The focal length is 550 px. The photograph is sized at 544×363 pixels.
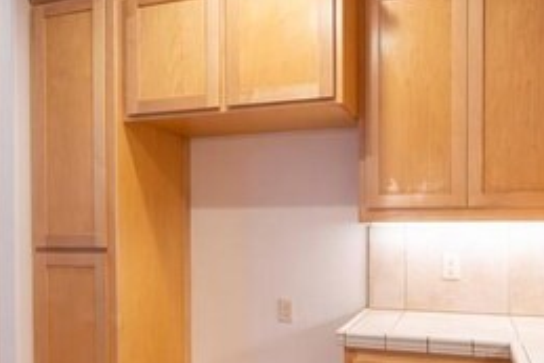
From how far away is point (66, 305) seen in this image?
7.73 ft

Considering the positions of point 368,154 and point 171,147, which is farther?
point 171,147

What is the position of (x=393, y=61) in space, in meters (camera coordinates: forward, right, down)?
(2.26, 0.48, -0.46)

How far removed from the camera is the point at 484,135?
2.13 m

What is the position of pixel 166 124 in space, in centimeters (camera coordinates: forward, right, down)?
(255, -49, -25)

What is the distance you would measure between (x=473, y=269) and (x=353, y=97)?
889 mm

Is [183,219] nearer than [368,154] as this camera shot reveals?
No

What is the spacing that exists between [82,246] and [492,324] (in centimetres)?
172

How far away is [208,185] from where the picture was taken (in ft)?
9.32

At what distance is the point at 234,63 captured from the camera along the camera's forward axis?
7.32ft

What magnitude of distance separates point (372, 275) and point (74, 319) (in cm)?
135

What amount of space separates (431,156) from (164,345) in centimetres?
151

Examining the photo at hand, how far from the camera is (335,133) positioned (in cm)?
262

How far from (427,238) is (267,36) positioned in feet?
3.57

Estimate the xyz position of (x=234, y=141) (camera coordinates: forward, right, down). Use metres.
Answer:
(2.81, -0.20, -0.19)

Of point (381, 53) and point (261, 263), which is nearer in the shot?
point (381, 53)

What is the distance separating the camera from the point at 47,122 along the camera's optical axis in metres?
2.44

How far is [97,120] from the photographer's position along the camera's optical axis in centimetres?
236

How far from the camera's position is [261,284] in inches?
106

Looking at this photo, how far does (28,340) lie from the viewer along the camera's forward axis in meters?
2.36

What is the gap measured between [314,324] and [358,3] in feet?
4.71
